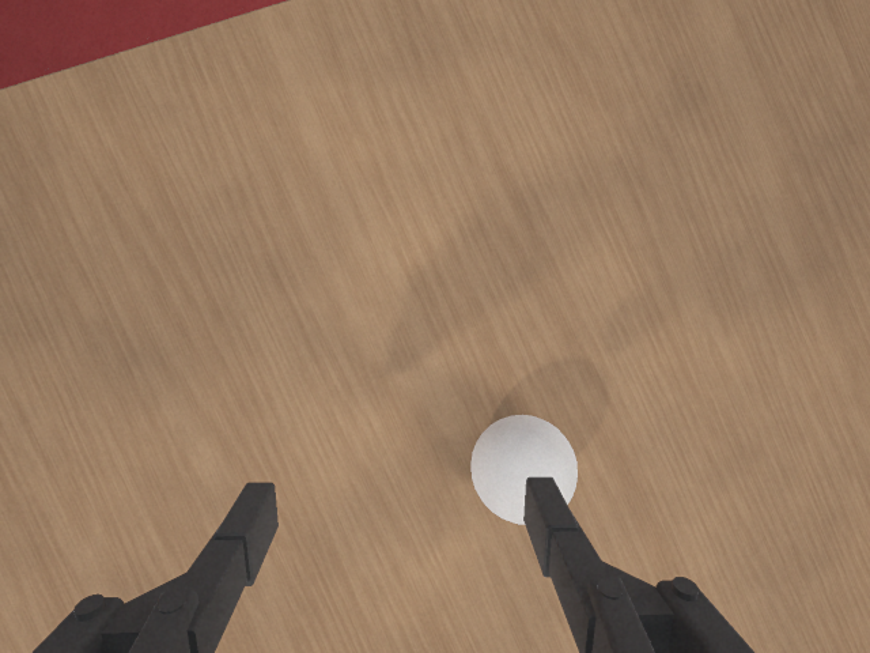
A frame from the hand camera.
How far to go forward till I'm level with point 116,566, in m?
0.03 meters
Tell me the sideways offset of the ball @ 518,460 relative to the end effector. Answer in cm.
right: 4 centimeters
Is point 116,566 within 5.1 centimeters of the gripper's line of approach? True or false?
false
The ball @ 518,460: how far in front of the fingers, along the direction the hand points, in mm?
25 millimeters
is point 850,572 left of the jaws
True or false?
false
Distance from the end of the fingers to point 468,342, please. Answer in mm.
80 millimeters
